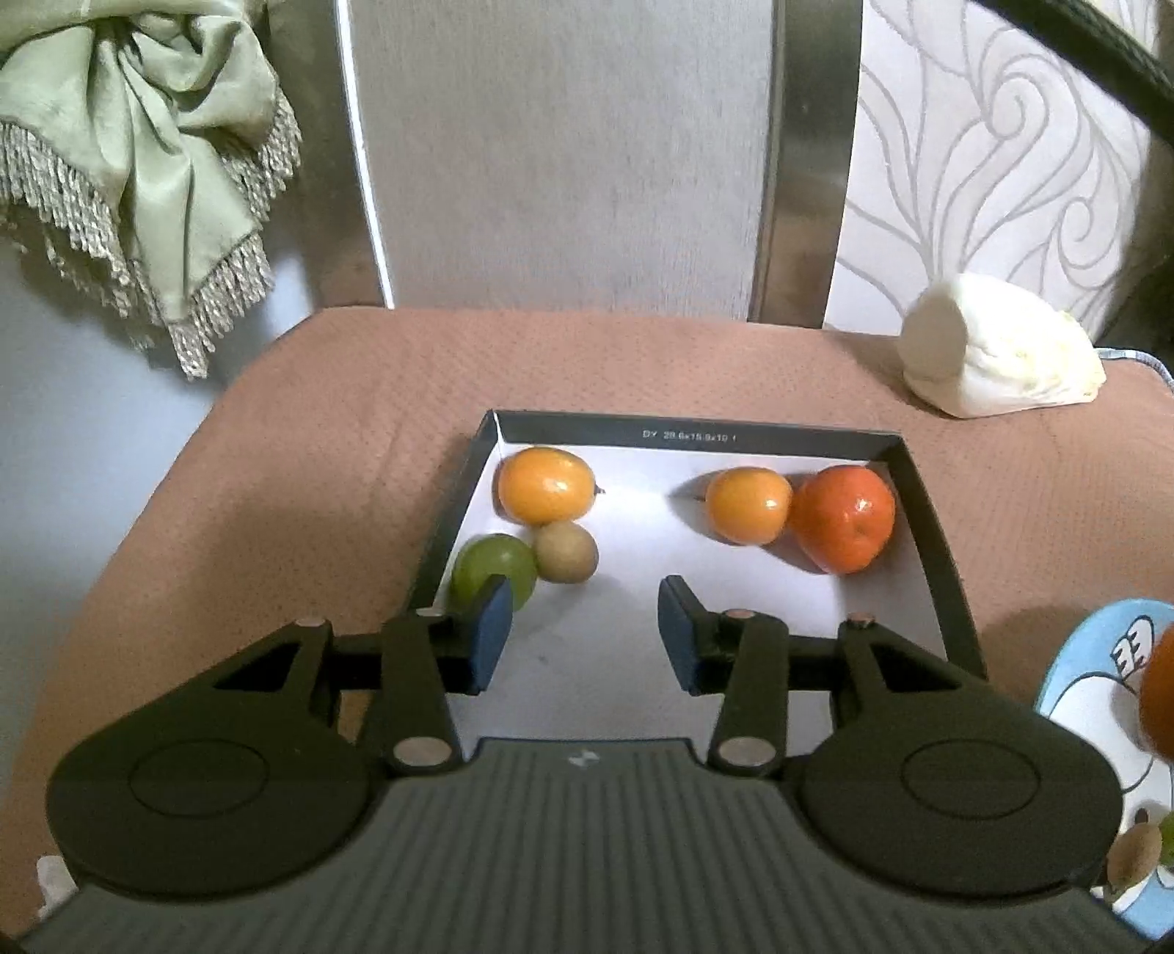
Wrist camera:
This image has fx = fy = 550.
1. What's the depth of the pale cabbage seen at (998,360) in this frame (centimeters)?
23.0 centimeters
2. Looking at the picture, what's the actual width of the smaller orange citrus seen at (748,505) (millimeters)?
33 millimeters
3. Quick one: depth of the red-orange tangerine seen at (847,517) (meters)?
0.178 meters
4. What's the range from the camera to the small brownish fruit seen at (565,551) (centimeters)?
19.4 centimeters
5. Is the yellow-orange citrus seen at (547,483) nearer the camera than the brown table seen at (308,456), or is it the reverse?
the yellow-orange citrus
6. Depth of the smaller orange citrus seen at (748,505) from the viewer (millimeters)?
195 millimeters
